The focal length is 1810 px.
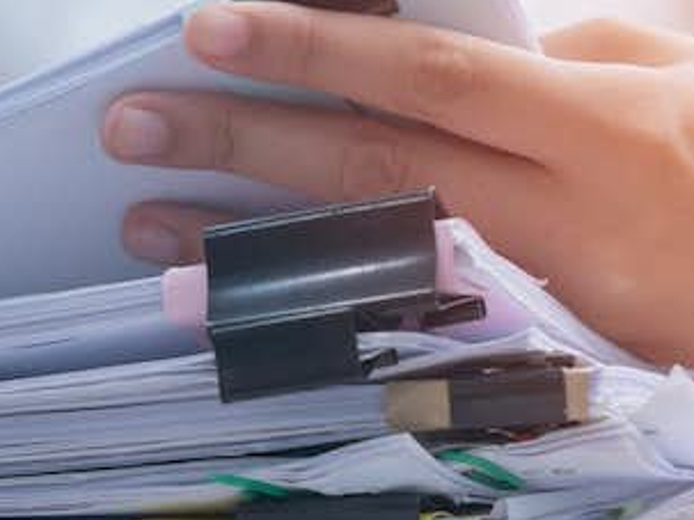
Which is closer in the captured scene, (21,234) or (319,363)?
(319,363)

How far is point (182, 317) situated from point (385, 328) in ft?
0.13

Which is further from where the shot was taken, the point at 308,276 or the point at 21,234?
the point at 21,234

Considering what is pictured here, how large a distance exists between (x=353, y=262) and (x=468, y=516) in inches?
2.1

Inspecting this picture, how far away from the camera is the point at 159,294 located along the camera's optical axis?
0.35 meters

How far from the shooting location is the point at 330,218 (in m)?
0.33

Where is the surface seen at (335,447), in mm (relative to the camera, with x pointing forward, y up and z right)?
(349, -36, -2)

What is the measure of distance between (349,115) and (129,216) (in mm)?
53

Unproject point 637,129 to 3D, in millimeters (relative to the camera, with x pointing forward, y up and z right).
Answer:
(377, 27, 60)

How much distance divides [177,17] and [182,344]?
0.21 feet

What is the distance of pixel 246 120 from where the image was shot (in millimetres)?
377

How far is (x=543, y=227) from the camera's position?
0.40 m

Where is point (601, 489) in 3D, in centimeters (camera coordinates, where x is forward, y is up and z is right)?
(36, -4, 5)

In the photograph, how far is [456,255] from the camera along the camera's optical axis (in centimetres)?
33

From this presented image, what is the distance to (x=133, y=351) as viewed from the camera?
14.4 inches

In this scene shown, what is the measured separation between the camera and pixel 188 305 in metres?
0.34

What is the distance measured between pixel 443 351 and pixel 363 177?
6 centimetres

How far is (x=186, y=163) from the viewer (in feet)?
1.21

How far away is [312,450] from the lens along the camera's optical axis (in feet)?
1.15

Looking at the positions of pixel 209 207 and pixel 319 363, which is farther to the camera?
pixel 209 207
